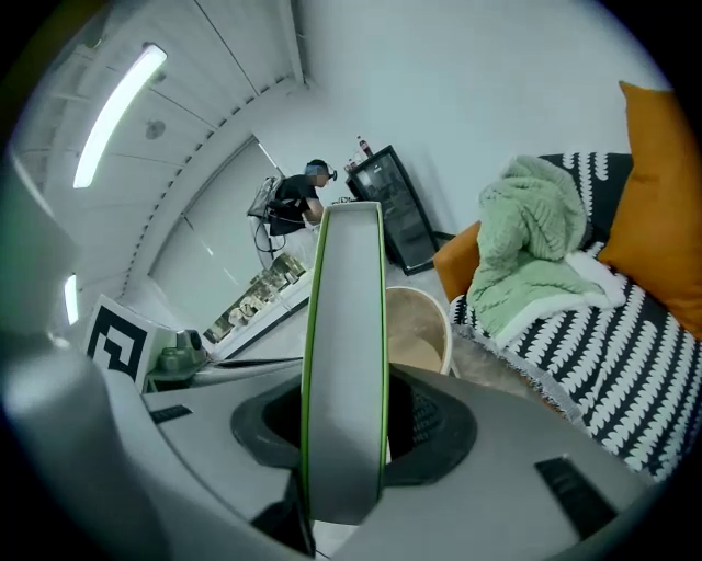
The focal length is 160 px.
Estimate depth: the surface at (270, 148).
The surface at (270, 148) has a depth from the camera of 68.0in.

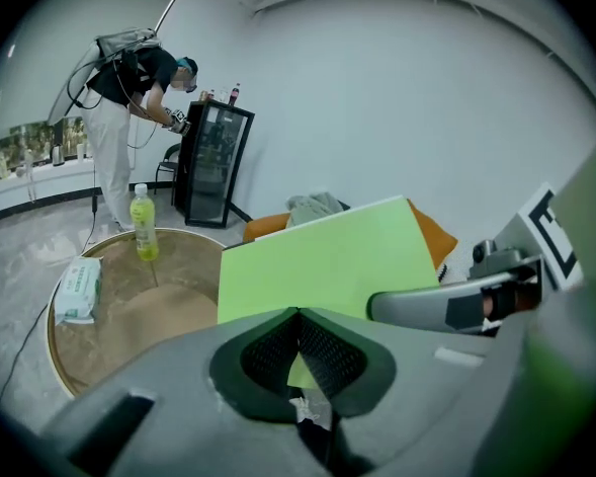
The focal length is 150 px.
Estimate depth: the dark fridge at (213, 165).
The dark fridge at (213, 165) has a depth from the camera of 42.2in.

